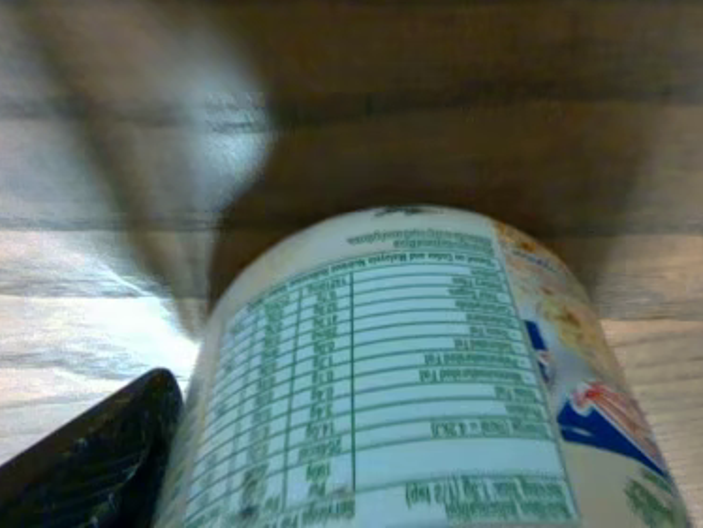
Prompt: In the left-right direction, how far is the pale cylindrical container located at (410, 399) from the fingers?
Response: left 0.1 inches

